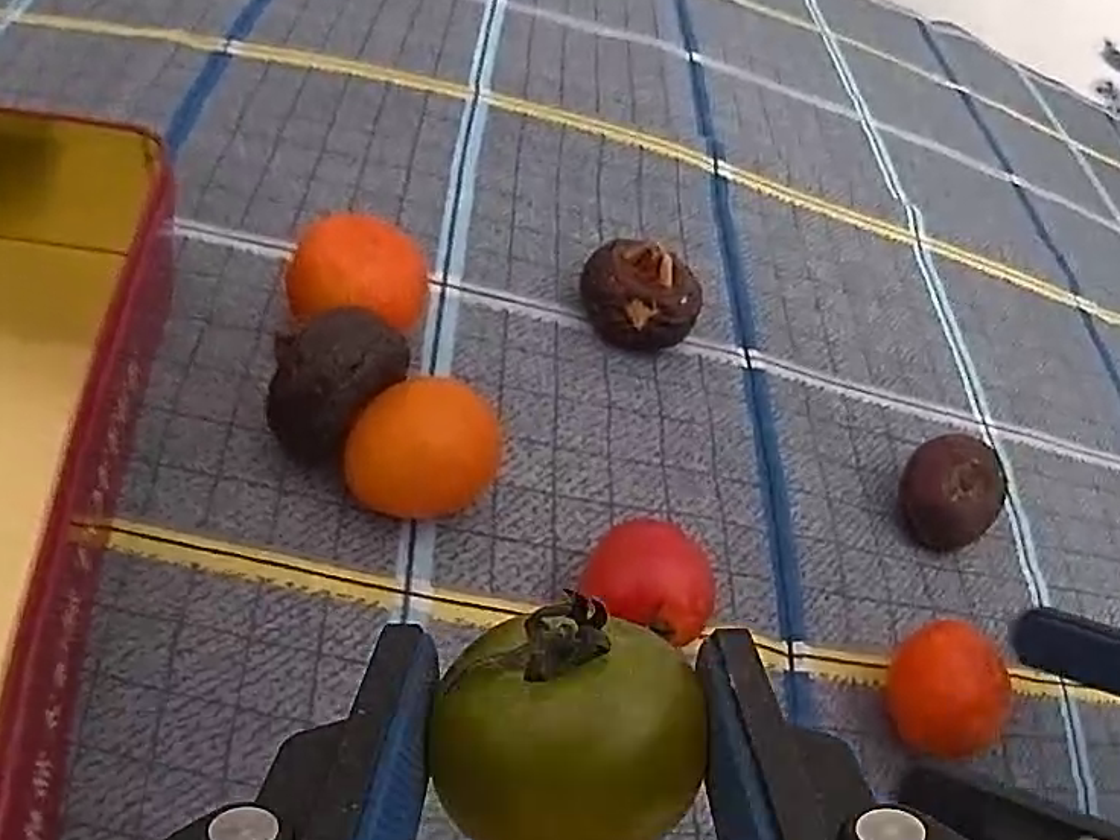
Q1. Would denying that the small orange near <425, 445> is to the left of the red tomato near <645, 569> be a mistake?
Options: yes | no
A1. yes

Q2. If the red tomato near <645, 569> were put where the green fruit near <569, 726> is and the green fruit near <569, 726> where the red tomato near <645, 569> is, would the green fruit near <569, 726> be moving away from the camera?
Options: yes | no
A2. yes

Q3. If this image had been mistakenly mirrored left-to-right, on which side of the small orange near <425, 445> would the red tomato near <645, 569> appear, right or left?
Options: right | left
A3. left

Q4. If you ran a tape measure from the lens to each object, which of the red tomato near <645, 569> or the green fruit near <569, 726> would give the larger reading?
Options: the green fruit | the red tomato
A4. the red tomato

